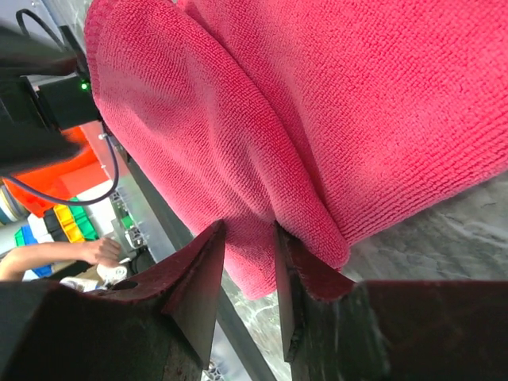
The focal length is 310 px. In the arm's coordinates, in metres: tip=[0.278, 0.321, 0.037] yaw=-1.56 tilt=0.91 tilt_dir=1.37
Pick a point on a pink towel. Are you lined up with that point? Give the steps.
Pink towel: pixel (329, 118)
Spot straight below the gripper: (249, 227)
Gap right in the image ≈ 0.026 m
Gap up in the image ≈ 0.064 m
Image right, in the arm's axes = (cos(yaw), sin(yaw)) = (cos(-1.56), sin(-1.56)) = (0.011, -1.000)
Image up, in the arm's axes = (-sin(yaw), cos(yaw)) = (1.000, 0.011)
Move = gap right × image right + gap up × image up = 0.026 × (0.011, -1.000) + 0.064 × (1.000, 0.011) = (0.064, -0.025) m
New position = tip + move = (0.278, 0.321) + (0.064, -0.025) = (0.342, 0.296) m
Length of the move = √(0.064² + (-0.025)²) = 0.069 m
Lined up (within 0.02 m)? 0.069 ≥ 0.02, so no
